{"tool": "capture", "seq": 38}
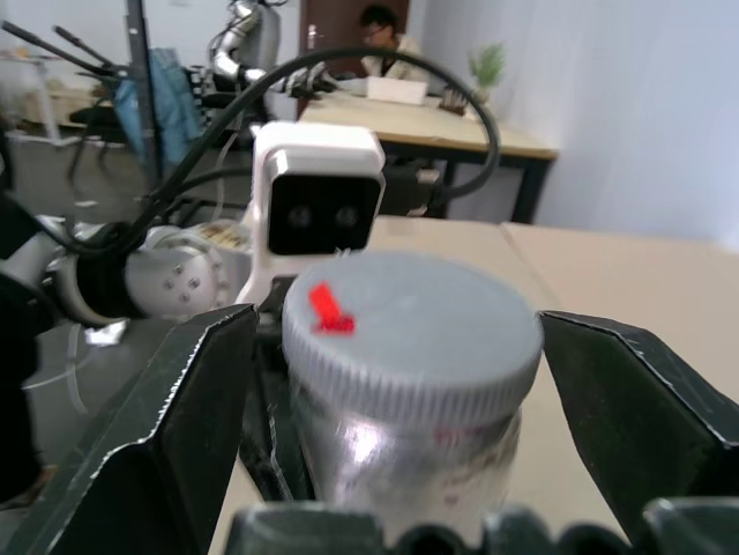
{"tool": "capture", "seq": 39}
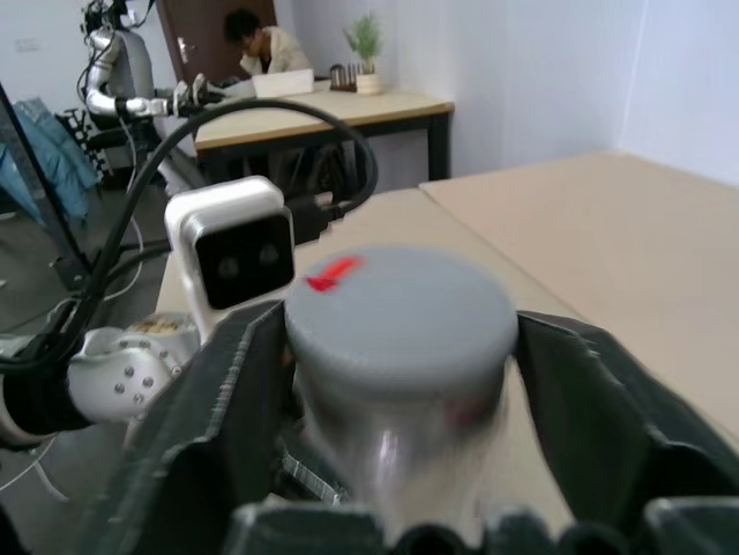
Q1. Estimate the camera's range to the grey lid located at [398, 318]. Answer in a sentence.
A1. It's roughly 0.090 m from the lens.

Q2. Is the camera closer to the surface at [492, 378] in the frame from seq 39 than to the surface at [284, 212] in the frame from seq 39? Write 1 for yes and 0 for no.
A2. 1

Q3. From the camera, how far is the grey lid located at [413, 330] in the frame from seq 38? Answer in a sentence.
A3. I'd estimate 0.087 m.

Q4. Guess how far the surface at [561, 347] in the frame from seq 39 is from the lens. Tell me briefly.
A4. Roughly 0.079 m from the viewpoint.

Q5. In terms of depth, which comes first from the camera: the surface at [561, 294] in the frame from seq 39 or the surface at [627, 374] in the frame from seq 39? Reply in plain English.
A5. Should be the surface at [627, 374] in the frame from seq 39.

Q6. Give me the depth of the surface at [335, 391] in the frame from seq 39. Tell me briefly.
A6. About 0.084 m from the camera.

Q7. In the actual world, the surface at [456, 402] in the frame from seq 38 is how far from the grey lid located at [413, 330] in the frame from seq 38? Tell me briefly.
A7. Approximately 0.016 m.

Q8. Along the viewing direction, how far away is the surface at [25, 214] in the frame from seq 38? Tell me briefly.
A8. About 0.276 m from the camera.

